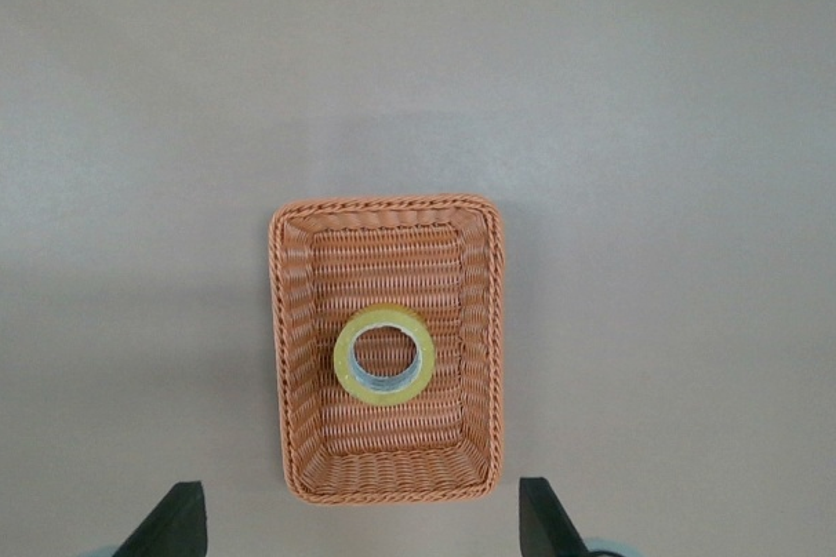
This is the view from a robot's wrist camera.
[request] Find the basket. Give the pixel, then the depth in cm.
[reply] (287, 361), 58.2cm
